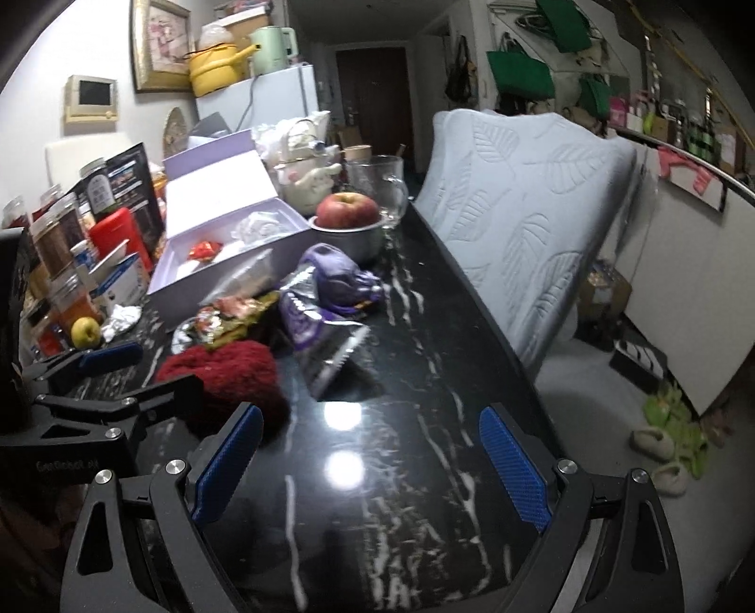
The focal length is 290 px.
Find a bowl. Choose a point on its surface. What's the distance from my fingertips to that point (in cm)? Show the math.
Where the fingertips would meet: pixel (374, 401), depth ≈ 12.9 cm
Bowl: pixel (360, 243), depth ≈ 32.9 cm
Forward = object depth − fingertip depth = 32.9 − 12.9 = 20.0 cm
Right of the fingertips ≈ -1.4 cm
Down from the fingertips ≈ -12.7 cm
Total distance = √(forward² + right² + down²) = √(20.0² + (-1.4)² + (-12.7)²) = 23.7 cm
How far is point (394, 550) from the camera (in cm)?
12.7
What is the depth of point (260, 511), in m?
0.15
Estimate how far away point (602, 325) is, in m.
1.13
